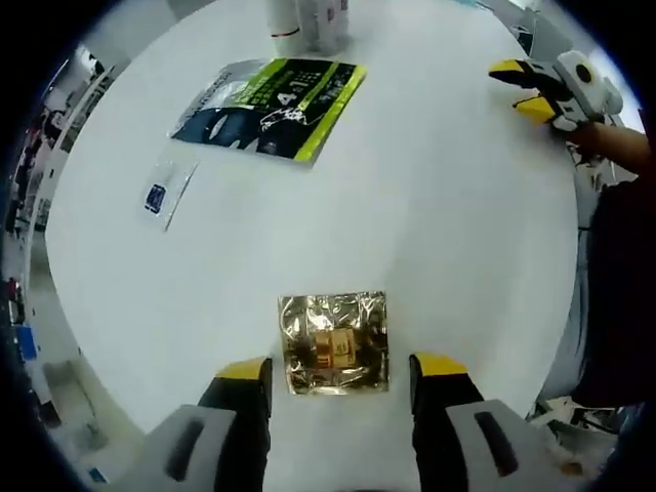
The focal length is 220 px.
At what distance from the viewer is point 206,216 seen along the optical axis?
4.87 inches

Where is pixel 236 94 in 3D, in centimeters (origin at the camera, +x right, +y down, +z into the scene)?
(-8.8, -14.4, 13.2)

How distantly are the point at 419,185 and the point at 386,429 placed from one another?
162 mm

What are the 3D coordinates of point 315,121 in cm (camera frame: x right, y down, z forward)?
(-1.5, -9.5, 12.7)

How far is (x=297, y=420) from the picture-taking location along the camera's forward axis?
0.111 meters

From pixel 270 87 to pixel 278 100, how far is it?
0.023 meters

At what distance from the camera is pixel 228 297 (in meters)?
0.119

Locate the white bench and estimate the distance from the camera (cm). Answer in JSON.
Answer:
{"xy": [441, 215], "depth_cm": 12.2}

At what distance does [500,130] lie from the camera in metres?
0.129

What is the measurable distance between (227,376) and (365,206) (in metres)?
0.116

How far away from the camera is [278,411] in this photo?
4.39 inches

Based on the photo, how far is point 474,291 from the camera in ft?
0.386

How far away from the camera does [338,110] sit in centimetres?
12.8

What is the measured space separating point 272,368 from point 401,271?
0.311 ft

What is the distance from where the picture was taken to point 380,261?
120mm
